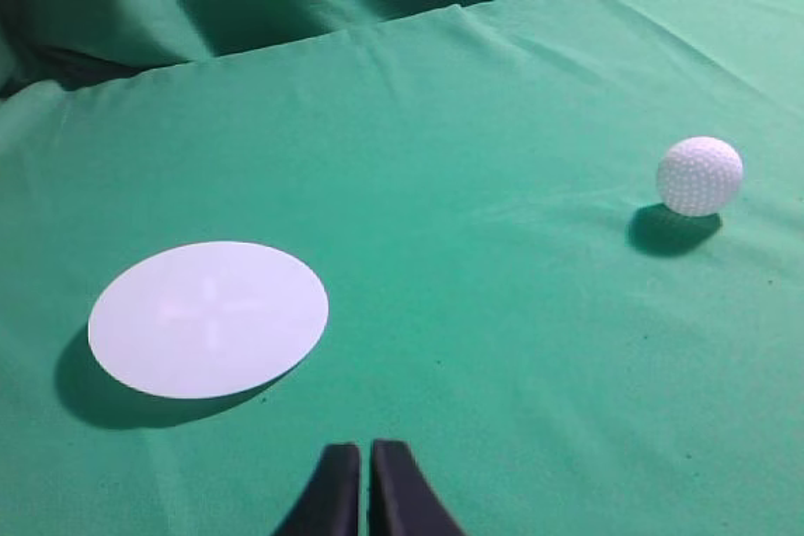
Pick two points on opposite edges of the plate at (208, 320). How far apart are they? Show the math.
Real span ≈ 12.0 cm
Edge pixels: (87, 335), (328, 305)
Span in pixels = √((328 - 87)² + (335 - 305)²) = 243 px
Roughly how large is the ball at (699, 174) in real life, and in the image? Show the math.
Real span ≈ 4.0 cm
Edge pixels: (699, 136), (699, 216)
Span in pixels = 216 - 136 = 80 px
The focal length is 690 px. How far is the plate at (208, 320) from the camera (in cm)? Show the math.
Distance from the camera = focal length · real span / span in pixels = 690 · 12.0 / 243 = 34.1 cm
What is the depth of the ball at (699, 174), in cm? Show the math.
Distance from the camera = focal length · real span / span in pixels = 690 · 4.0 / 80 = 34.5 cm
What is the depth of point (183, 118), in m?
0.572
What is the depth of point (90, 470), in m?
0.294
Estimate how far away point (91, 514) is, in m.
0.278
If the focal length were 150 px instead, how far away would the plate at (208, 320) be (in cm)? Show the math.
Distance from the camera = focal length · real span / span in pixels = 150 · 12.0 / 243 = 7.4 cm
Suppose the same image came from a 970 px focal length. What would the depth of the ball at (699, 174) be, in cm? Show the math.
Distance from the camera = focal length · real span / span in pixels = 970 · 4.0 / 80 = 48.5 cm
